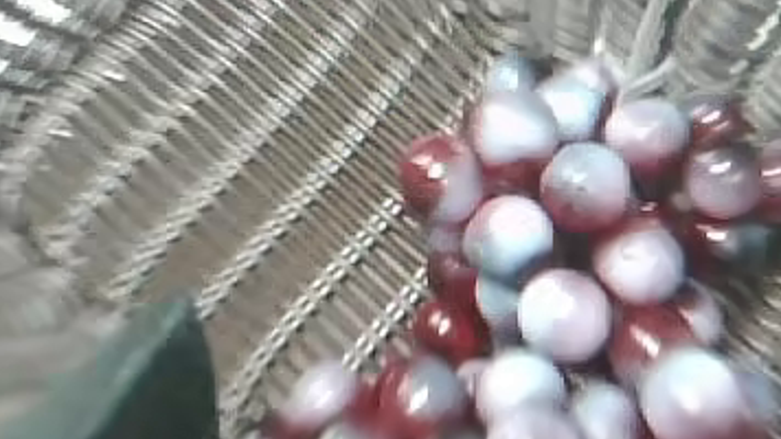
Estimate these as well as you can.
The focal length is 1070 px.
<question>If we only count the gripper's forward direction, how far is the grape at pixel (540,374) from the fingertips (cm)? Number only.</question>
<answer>8.4</answer>
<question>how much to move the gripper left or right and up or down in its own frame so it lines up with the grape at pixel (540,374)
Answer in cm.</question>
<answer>0.7 right; 6.0 down</answer>
